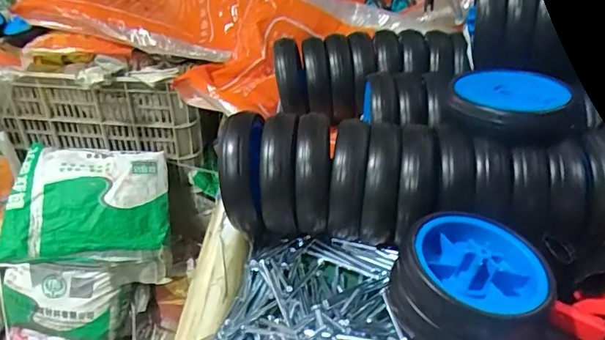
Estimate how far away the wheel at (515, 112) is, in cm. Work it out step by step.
Opposite edges: (446, 109), (584, 109)
Real size ≈ 14.7 cm
Size in pixels = 584 - 446 = 138 px
Focal length ≈ 500 px
Depth = focal length × real size / size in pixels = 500 × 14.7 / 138 = 53.3 cm
